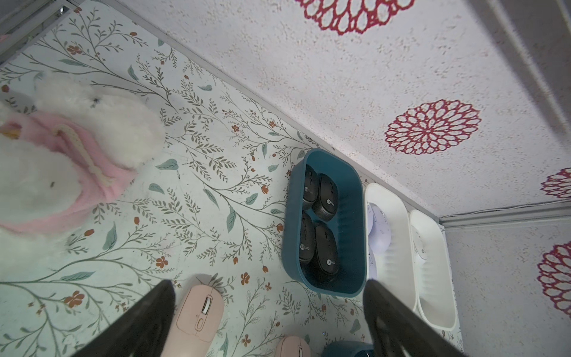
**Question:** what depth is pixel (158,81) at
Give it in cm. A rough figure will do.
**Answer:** Approx. 35 cm.

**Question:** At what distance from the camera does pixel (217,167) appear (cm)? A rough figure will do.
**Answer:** Approx. 36 cm.

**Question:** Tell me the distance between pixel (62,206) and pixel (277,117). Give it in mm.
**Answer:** Approx. 388 mm.

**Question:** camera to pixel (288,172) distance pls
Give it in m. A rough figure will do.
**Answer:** Approx. 0.43 m.

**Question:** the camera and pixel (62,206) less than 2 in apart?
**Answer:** No.

